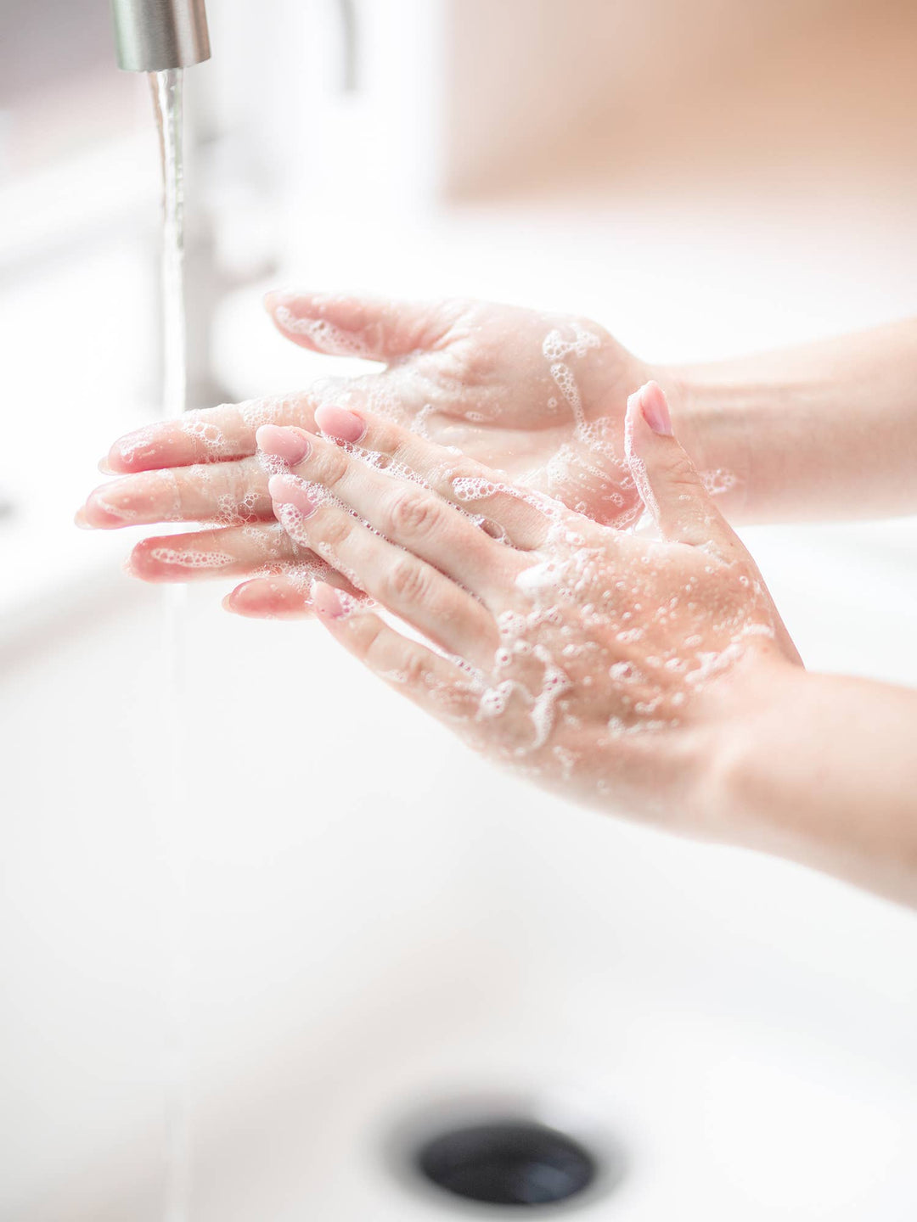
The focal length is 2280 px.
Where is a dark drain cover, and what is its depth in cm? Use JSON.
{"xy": [508, 1163], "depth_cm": 82.5}
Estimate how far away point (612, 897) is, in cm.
88.5
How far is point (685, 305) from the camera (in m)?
0.95
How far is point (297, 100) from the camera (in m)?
1.02
